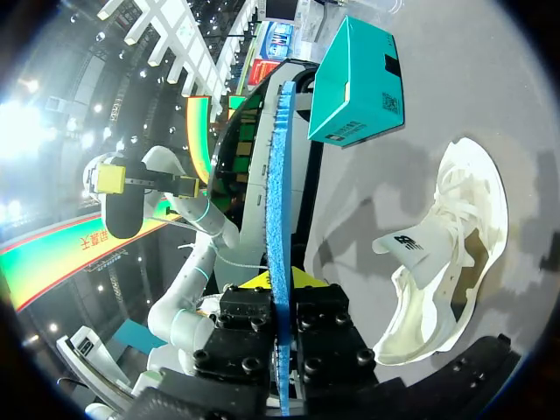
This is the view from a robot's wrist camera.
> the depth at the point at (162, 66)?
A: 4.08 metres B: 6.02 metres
A
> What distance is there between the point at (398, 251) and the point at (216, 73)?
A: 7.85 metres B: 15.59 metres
A
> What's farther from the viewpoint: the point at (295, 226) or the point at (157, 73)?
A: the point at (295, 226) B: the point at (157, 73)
B
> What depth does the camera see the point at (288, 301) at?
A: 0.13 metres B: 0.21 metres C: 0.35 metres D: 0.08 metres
D
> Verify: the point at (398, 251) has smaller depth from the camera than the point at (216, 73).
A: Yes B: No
A
